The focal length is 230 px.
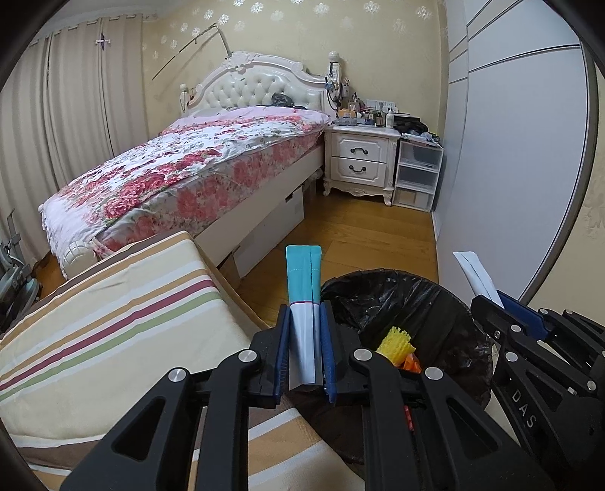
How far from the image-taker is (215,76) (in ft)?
5.830

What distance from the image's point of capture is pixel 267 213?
1.131 metres

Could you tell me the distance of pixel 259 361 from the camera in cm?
7.3

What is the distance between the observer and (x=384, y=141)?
4.599 ft

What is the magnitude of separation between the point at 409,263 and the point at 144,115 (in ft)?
11.190

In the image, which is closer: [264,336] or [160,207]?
[264,336]

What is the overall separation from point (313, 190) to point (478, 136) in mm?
1247

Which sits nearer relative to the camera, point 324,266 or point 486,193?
point 486,193

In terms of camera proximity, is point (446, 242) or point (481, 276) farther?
point (446, 242)

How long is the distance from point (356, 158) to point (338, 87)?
70.0 centimetres

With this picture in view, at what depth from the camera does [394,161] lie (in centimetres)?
147.3

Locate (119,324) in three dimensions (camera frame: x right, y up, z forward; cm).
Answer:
(-20.3, -7.7, 18.4)

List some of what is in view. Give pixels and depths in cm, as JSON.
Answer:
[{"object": "teal-and-white wrapper", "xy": [303, 298], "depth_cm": 12.4}]

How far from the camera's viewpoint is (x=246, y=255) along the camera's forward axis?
1.111m

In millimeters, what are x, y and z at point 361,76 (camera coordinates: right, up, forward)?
(466, 1497, 1487)

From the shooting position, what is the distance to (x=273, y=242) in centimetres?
129.6

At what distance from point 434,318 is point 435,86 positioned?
196.7 centimetres

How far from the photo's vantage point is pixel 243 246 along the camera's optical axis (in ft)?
3.498
